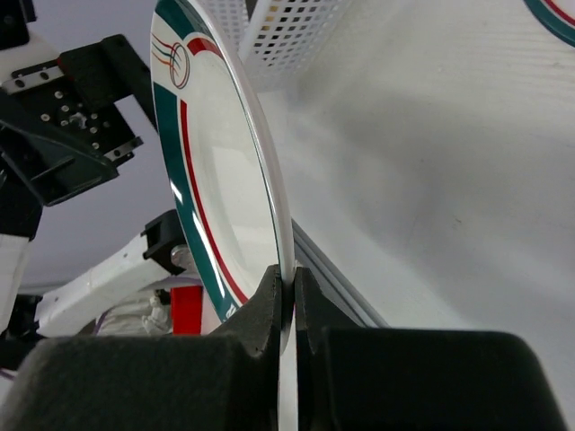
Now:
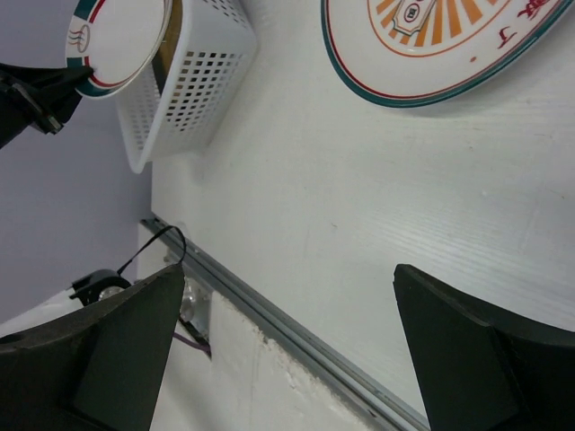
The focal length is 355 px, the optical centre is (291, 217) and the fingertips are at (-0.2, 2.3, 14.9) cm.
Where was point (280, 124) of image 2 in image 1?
[400, 67]
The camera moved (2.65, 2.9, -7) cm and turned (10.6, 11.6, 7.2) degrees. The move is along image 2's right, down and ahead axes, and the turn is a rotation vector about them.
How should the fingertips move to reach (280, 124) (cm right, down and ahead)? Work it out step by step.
Same point in image 1: (400, 67)
Lens distortion: small
With the camera's turn undone = (400, 67) rotated by (-10.6, -11.6, -7.2) degrees = (307, 136)
Shift in x = 307 - 280 = 27 px
Pixels from centre = 307 - 291 = 16 px
Depth = (focal length * move right - pixels from centre * move ahead) / shift = (355 * 2.65 - 16 * (-7)) / 27 = (940.75 - (-112)) / 27 = 1052.75 / 27 = 39.0 cm
Right of the camera = (x - centre x) * depth / focal length = (280 - 291) * 39.0 / 355 = -1.2 cm
Down from the camera = (y - centre y) * depth / focal length = (124 - 217) * 39.0 / 355 = -10.2 cm
From the fingertips = (right, down, depth) - fingertips = (-1.2, -10.2, 39.0) - (-0.2, 2.3, 14.9) = (-1.0, -12.5, 24.1) cm
Between the fingers? no
